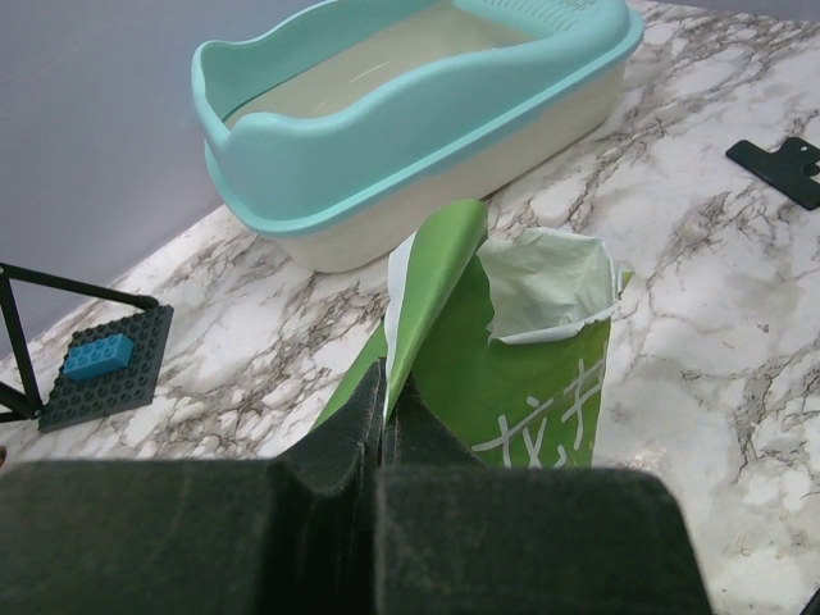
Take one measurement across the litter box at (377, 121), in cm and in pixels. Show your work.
Real size ~ 46.3 cm
Edges: (212, 178), (642, 30)
Size in the image = sqrt((642 - 212)**2 + (178 - 30)**2) = 455 px
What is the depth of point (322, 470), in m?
0.07
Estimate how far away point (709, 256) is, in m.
0.43
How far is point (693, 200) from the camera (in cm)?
46.7
